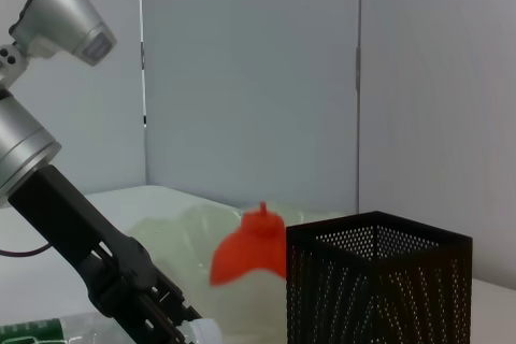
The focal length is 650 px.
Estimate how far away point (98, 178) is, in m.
1.005
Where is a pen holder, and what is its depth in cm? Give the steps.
Pixel: (376, 301)
Edge pixels: (287, 299), (470, 299)
Apparent span = 470 - 287 = 183 px
Physical span ≈ 9.7 cm
Depth = focal length * physical span / apparent span = 650 * 9.7 / 183 = 34.5 cm
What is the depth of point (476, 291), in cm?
56.6
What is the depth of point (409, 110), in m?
0.664
